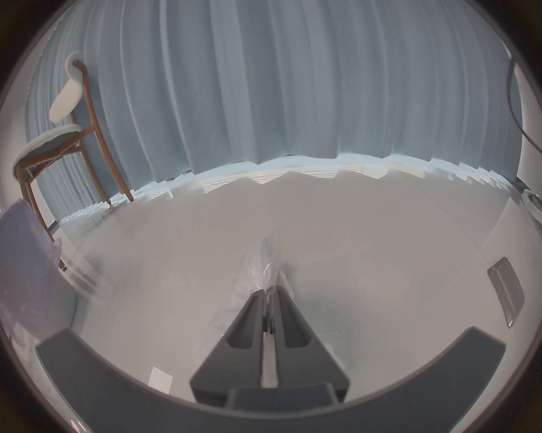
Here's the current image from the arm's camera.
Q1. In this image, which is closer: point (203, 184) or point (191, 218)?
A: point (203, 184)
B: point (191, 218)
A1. B

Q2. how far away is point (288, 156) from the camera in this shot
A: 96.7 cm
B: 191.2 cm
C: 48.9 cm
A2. C

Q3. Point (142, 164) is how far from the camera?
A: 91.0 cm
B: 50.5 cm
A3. B

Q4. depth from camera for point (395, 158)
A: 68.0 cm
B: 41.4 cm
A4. B

